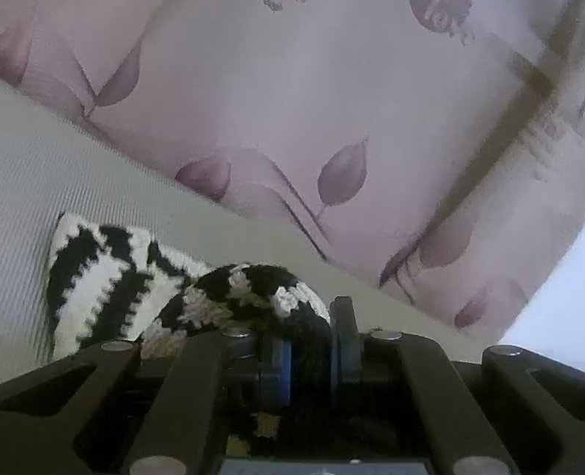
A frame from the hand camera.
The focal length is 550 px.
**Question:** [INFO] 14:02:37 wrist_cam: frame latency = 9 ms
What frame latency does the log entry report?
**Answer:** 9 ms

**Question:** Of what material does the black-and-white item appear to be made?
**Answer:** Soft, fuzzy fabric

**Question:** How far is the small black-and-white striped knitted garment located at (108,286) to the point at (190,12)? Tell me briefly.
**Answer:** roughly 28.4 centimetres

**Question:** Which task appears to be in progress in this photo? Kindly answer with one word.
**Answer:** Folding

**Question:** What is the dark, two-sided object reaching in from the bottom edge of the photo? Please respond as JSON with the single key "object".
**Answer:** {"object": "gripper"}

